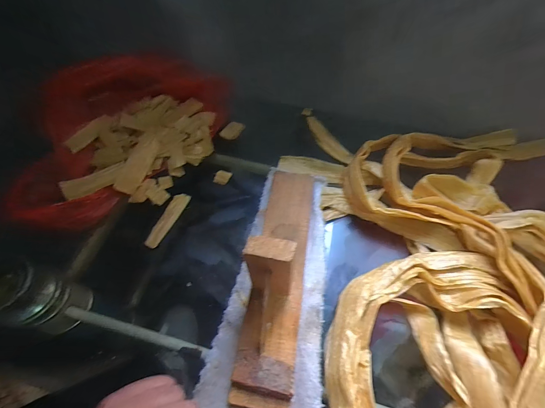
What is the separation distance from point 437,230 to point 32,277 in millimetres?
527

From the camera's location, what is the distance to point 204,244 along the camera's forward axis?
0.359 m

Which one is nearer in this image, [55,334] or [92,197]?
[92,197]

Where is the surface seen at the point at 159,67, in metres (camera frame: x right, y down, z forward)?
(-0.203, -0.246, 0.485)

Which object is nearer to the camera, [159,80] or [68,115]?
[68,115]

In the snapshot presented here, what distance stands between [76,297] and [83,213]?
0.483 feet

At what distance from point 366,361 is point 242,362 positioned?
0.122m

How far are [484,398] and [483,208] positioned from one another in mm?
237

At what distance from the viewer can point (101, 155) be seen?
0.426 meters

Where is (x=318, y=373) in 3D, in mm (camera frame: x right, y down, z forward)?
(48, 176, 281)

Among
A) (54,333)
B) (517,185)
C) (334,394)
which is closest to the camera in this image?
(334,394)

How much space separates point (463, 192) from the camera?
383mm

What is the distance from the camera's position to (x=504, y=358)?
27.4 cm

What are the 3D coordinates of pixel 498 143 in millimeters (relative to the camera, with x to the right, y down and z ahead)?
(374, -100, 440)

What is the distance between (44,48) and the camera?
1.315ft

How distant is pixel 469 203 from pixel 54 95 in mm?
627

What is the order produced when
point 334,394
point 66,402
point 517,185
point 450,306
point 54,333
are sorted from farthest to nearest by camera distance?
point 517,185 > point 54,333 > point 66,402 > point 450,306 > point 334,394

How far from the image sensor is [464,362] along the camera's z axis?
10.62 inches

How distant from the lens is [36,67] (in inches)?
15.18

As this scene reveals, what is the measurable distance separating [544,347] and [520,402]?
0.057 meters

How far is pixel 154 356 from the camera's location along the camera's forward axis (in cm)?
56.0

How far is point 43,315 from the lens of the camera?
1.248 ft

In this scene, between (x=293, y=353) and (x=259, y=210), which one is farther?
(x=259, y=210)
